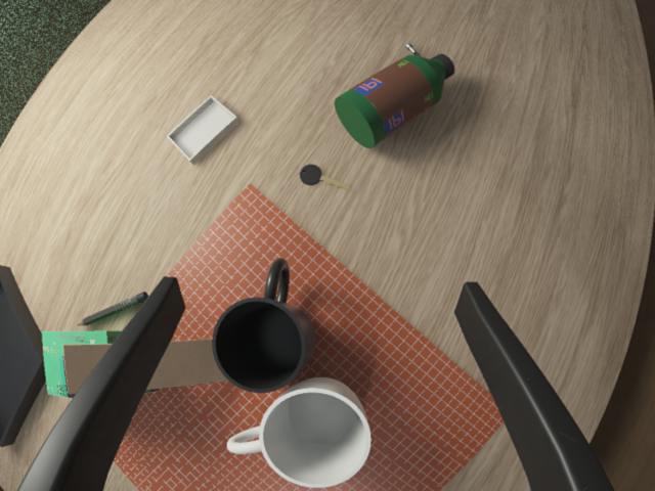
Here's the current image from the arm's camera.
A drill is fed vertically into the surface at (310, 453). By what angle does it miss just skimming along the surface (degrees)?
6
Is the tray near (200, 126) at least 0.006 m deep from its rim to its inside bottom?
Yes.
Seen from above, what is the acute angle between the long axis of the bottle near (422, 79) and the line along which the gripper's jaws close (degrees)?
39
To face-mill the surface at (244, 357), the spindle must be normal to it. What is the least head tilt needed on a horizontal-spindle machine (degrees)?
1
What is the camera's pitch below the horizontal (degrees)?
77
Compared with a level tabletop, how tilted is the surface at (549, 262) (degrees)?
0
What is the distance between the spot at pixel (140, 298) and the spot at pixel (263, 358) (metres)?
0.151
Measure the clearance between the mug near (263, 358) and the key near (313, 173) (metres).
0.095
